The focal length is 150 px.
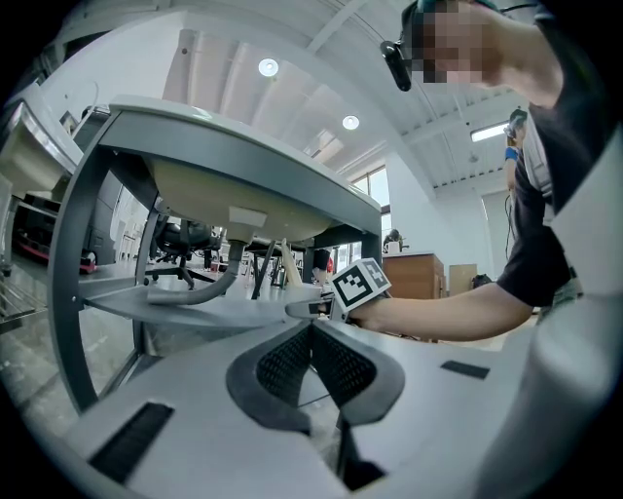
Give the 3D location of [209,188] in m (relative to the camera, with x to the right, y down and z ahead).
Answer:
(-0.194, -0.115, 0.236)

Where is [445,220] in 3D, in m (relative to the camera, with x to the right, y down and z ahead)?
(3.004, -0.632, 2.586)

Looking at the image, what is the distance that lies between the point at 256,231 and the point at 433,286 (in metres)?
1.021

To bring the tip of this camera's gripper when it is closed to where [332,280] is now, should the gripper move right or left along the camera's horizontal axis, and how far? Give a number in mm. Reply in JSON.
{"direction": "right", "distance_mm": 28}

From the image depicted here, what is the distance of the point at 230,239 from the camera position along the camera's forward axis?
340 mm

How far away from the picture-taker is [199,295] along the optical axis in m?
0.279

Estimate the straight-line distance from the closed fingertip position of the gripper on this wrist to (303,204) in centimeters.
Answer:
20.7

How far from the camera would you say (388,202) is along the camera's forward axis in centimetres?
417.3

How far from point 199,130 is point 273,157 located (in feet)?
0.440

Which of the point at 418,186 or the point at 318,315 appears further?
the point at 418,186

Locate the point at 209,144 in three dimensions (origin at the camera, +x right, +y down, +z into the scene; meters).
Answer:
(-0.157, -0.162, 0.172)

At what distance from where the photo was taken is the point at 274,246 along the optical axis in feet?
3.094

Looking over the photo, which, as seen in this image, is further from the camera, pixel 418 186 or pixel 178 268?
pixel 418 186

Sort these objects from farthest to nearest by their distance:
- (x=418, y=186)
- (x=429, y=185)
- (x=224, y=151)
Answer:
1. (x=418, y=186)
2. (x=429, y=185)
3. (x=224, y=151)

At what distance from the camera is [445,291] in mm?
1078

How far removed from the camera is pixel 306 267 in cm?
72.6

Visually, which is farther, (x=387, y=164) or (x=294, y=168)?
(x=387, y=164)

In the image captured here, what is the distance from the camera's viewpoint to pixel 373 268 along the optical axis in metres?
0.243

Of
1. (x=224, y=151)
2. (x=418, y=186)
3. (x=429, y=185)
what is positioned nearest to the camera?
(x=224, y=151)

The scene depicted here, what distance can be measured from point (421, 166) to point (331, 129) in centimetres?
343.5

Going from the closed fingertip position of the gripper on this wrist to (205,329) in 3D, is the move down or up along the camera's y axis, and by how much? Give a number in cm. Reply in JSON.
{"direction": "down", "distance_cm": 9.1}

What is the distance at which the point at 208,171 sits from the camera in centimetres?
17.9

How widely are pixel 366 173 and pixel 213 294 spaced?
236.98 inches

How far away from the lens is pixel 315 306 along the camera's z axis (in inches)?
10.35

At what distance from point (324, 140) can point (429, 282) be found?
18.391 ft

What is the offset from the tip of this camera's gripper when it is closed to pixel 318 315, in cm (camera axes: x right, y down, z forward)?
(0.6, 7.2, 15.3)

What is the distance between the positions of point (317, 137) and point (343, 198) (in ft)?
18.552
